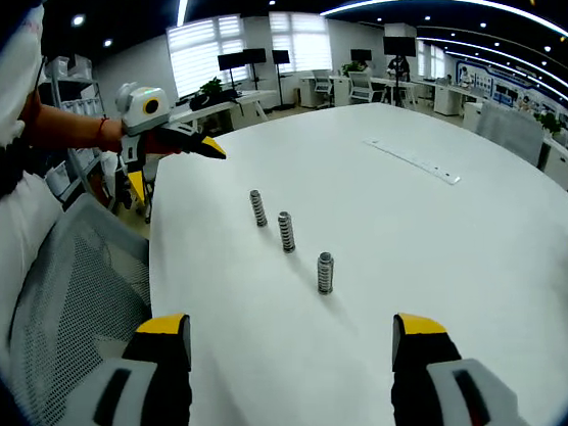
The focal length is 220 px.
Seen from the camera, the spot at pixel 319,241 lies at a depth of 29.4 cm.
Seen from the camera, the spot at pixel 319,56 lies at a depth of 429.4 cm.
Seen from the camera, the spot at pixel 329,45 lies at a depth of 419.6 cm.
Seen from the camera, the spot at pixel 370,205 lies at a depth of 34.0 cm.
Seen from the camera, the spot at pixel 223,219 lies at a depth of 36.8 cm.
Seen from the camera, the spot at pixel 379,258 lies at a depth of 25.3 cm.
